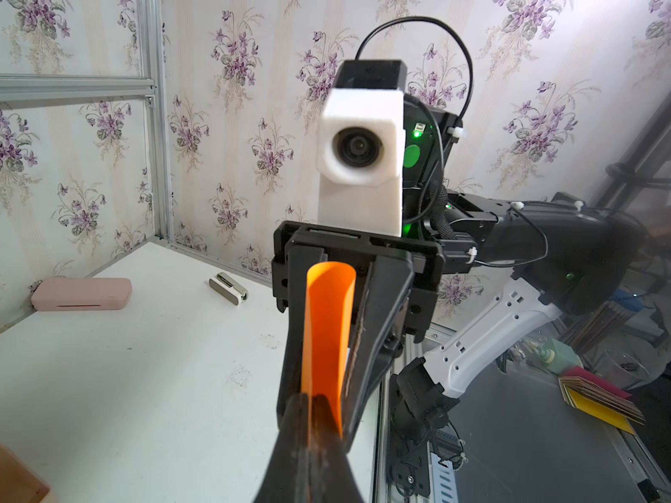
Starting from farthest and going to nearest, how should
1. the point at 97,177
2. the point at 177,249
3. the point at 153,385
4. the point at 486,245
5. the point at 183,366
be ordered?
the point at 177,249, the point at 97,177, the point at 183,366, the point at 153,385, the point at 486,245

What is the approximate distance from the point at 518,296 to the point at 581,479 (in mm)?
446

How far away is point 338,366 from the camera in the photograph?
0.093m

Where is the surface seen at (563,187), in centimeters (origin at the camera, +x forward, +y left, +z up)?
(62.7, -46.8, 12.6)

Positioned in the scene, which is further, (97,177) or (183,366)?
(97,177)

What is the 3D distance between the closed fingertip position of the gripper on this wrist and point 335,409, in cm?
0.8

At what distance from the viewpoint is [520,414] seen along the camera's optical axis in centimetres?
65.9

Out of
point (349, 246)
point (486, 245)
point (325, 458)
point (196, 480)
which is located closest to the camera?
point (325, 458)

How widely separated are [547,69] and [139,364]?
91.3 cm

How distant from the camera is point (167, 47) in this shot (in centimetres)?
64.4

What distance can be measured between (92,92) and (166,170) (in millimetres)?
260

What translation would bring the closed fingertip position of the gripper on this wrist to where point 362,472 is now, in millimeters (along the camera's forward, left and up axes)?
(378, -50, -291)

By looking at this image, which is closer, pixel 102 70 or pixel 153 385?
pixel 153 385

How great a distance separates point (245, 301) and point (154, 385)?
262 millimetres

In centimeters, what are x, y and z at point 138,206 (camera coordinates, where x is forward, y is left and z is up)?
(75.1, 56.1, 12.1)

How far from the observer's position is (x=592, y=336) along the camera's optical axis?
31.49 inches

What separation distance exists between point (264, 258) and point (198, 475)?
53.8 centimetres

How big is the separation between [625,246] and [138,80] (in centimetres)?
90.4

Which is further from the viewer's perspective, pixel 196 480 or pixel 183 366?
pixel 183 366

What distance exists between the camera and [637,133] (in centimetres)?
56.2

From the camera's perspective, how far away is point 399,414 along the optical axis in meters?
0.532

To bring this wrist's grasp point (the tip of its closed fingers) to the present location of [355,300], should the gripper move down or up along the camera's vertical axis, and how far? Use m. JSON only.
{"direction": "up", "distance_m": 0.025}

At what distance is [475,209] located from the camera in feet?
0.854

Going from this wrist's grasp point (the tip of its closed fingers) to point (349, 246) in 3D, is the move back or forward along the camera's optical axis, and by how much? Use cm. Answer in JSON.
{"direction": "forward", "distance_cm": 6.9}

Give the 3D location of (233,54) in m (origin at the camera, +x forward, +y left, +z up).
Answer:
(0.630, 0.238, 0.429)

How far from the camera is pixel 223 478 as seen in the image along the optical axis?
40.7 centimetres

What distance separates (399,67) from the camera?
127mm
